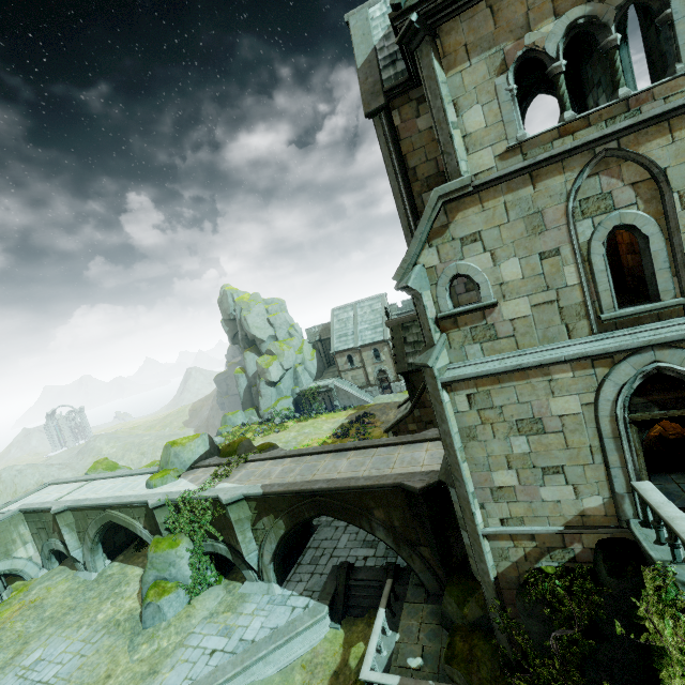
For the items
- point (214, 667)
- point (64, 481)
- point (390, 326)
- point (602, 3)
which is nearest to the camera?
point (602, 3)

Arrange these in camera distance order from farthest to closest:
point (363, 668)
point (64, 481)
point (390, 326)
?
point (64, 481) → point (390, 326) → point (363, 668)

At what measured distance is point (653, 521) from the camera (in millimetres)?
7340

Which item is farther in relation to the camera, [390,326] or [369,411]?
[369,411]

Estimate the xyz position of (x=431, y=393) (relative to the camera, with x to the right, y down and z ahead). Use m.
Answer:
(2.49, 1.42, 9.55)

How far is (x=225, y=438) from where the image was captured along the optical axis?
4422cm

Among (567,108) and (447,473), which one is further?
(447,473)

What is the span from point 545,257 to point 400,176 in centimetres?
528

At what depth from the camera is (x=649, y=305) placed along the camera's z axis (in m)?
7.55

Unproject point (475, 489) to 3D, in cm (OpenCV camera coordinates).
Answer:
(373, 412, 959)

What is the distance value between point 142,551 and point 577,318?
28316 mm

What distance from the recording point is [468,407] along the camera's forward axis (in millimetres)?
9219

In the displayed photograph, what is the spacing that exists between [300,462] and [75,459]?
7925 cm

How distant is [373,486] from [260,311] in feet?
144

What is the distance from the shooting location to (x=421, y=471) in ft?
43.4

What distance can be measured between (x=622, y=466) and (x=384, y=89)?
40.3ft

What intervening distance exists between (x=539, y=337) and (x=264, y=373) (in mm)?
44271

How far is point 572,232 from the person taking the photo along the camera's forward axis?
25.6 ft

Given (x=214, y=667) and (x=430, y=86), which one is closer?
(x=430, y=86)

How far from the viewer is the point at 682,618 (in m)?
5.55

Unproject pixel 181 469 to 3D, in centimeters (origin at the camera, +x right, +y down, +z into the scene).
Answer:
(-1032, 813, 2195)

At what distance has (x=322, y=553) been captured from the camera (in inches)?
704

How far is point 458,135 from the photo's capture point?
8219 mm
